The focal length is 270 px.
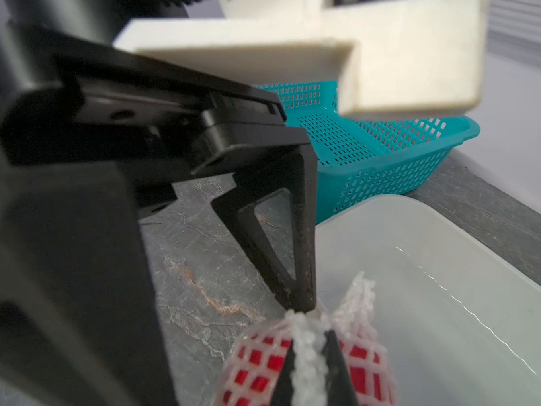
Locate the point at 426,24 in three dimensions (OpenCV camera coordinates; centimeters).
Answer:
(2.8, -3.0, 4.4)

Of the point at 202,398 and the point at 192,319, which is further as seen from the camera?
the point at 192,319

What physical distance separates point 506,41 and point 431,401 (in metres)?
0.453

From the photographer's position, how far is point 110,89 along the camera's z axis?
0.222 feet

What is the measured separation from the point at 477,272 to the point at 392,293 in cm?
7.8

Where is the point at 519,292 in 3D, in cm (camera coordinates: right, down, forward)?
(20.6, 6.9, 19.5)

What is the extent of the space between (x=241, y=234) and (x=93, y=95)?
72 mm

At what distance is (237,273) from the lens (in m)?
0.284

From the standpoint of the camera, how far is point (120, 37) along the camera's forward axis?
0.232 feet

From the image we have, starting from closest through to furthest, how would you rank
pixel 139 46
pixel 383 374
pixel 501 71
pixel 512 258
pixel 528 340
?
pixel 139 46, pixel 383 374, pixel 528 340, pixel 512 258, pixel 501 71

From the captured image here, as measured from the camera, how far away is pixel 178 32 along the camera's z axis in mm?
65

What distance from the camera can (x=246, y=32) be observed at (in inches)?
2.33

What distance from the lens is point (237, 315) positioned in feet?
0.830

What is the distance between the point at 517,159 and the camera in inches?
14.46

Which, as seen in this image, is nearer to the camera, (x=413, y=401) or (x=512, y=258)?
(x=413, y=401)

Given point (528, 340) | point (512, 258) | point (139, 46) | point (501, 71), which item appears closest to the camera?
point (139, 46)

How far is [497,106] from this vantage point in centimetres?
37.2

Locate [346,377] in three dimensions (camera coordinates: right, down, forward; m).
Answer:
(0.021, 0.043, 0.070)

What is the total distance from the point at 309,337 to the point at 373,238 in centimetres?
22.0

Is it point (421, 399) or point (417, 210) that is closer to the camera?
point (421, 399)

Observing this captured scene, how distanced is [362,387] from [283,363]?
1.25 inches

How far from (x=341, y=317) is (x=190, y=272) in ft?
0.703

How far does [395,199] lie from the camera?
263mm
